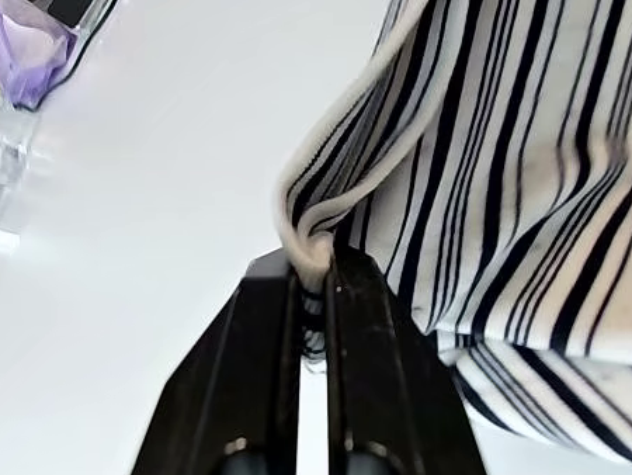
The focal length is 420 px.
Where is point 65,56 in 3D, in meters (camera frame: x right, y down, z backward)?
(-0.314, -0.227, -0.546)

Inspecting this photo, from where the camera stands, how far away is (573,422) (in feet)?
0.310

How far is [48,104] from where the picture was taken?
0.581 m

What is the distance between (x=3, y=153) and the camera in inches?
19.51

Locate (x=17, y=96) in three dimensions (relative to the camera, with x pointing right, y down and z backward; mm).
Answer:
(-407, -193, -595)

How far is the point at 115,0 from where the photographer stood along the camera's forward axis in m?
0.535

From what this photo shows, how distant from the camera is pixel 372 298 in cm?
7.1

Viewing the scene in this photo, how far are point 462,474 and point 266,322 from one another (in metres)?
0.034

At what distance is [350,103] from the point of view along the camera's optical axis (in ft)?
0.305

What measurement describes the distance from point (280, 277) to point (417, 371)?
3.0 cm

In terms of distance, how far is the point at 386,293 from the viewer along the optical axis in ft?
0.234

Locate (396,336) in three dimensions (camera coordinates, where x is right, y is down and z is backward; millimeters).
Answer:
(12, 15, -64)

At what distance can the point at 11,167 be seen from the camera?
1.657ft

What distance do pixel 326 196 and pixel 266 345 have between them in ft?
0.136

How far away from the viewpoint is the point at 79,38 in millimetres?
552
